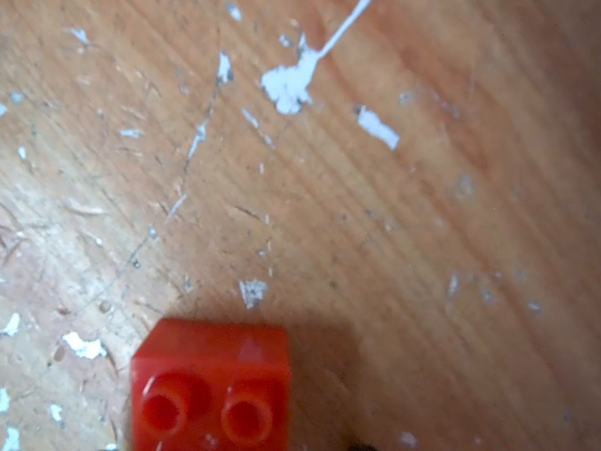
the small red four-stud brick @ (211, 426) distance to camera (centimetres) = 7
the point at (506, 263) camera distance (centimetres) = 10
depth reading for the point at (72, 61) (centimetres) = 8
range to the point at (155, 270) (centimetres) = 9
